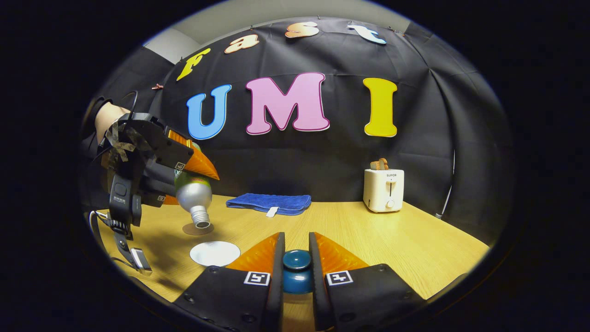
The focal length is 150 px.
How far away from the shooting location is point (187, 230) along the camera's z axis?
1.018 feet

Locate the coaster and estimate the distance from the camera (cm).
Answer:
(193, 229), 32.7 cm

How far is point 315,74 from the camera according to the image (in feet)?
1.76

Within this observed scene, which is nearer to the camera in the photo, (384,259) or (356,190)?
(384,259)

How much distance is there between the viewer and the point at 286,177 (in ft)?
2.29

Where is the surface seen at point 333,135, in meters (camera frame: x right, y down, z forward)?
(0.162, -0.169, 0.610)

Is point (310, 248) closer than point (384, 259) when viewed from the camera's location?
Yes

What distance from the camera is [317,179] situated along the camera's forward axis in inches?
26.64

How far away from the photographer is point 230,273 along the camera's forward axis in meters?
0.06

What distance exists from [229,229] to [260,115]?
1.812 ft

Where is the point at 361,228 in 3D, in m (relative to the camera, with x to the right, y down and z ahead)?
(0.189, 0.192, 0.367)

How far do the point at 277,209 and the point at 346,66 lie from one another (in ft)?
2.59

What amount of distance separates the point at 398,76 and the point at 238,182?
1.06 meters

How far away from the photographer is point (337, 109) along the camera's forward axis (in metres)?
0.57

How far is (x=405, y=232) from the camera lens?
0.29 meters

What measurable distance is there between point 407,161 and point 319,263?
2.309 feet

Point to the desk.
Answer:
(392, 235)

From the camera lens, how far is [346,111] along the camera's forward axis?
56.9 cm
